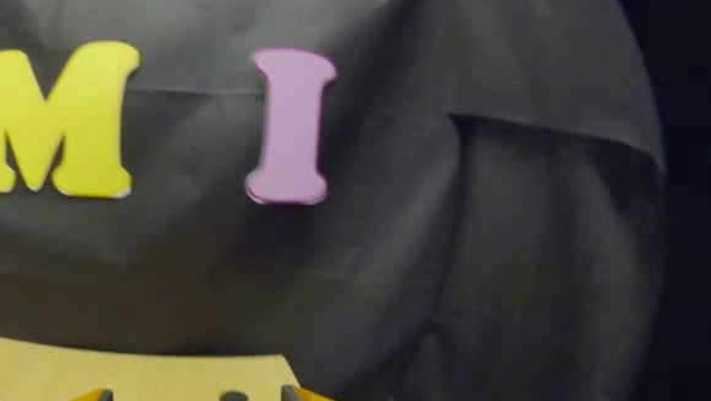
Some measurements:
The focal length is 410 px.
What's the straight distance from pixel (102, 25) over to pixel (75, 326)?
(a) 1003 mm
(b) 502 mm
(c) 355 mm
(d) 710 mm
d

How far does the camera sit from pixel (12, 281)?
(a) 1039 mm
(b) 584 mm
b

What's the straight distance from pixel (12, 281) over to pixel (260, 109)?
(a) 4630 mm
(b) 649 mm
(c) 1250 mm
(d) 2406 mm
b

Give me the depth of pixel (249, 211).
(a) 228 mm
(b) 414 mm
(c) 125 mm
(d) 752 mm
d

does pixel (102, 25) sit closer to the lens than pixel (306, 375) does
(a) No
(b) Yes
b

